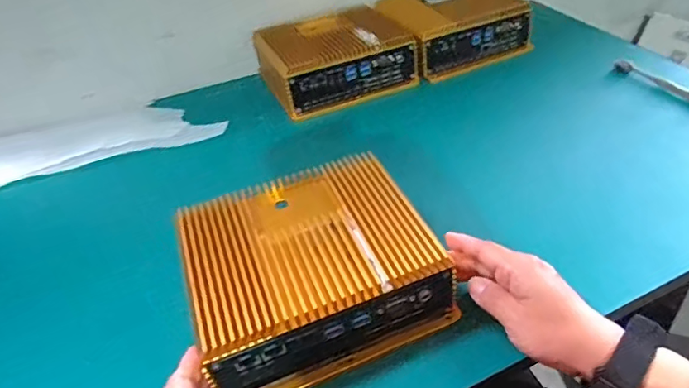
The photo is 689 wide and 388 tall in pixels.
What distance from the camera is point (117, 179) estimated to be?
0.627m

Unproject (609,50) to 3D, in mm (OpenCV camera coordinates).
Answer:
(374, -203, 688)

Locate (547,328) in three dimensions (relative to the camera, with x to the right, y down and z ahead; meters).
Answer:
(0.135, 0.089, 0.323)

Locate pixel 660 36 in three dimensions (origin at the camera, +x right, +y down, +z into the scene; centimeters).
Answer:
(64.5, -32.1, 98.4)

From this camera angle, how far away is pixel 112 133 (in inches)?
27.41

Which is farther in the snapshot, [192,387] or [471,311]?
[471,311]

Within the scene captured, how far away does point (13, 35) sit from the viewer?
73.7 centimetres

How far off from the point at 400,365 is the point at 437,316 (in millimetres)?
47

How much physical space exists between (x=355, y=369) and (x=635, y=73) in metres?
0.546

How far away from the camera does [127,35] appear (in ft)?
2.649

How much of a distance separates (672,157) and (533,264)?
1.343 ft

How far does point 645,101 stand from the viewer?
634mm

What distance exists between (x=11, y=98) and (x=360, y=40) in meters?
0.475

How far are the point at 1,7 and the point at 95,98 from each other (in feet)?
0.485

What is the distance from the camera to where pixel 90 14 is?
2.542ft

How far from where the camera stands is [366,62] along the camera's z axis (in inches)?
26.43

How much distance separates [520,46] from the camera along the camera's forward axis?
2.447ft

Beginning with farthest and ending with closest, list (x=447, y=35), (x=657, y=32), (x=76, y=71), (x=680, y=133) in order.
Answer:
(x=657, y=32), (x=76, y=71), (x=447, y=35), (x=680, y=133)

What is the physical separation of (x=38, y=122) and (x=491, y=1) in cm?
66.5

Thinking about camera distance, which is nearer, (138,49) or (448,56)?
(448,56)

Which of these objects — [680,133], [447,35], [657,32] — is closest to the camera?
[680,133]

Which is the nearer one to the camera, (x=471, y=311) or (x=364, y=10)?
(x=471, y=311)

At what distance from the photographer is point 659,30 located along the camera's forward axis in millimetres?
986
